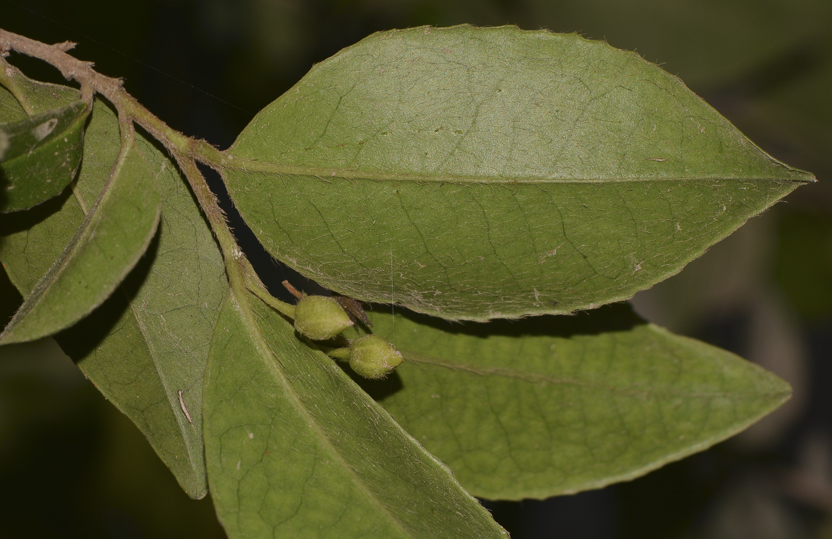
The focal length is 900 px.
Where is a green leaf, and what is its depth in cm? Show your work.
Pixel: (494, 172)
Endpoints: (224, 164), (810, 176)
Span in pixels = sqrt((810 - 224)^2 + (176 - 164)^2) = 586 px
True span ≈ 5.6 cm
Depth = focal length * true span / span in pixels = 900 * 5.6 / 586 = 8.6 cm
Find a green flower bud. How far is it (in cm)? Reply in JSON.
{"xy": [320, 317], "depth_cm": 8.3}
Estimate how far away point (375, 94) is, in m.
0.086
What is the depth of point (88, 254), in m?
0.077
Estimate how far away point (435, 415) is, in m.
0.108
